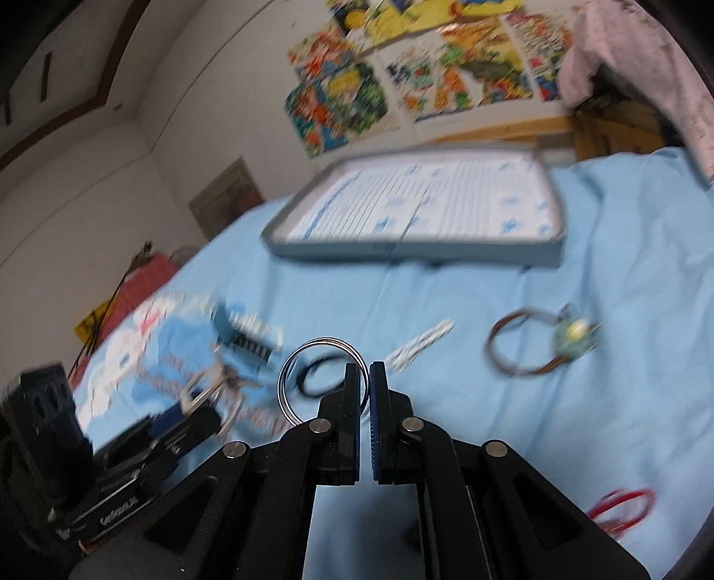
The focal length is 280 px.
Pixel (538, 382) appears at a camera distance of 127 mm.
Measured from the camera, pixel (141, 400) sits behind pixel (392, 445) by 162 mm.
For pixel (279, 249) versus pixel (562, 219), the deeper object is pixel (279, 249).
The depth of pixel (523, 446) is 105 mm.
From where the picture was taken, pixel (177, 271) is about 1843 mm away.
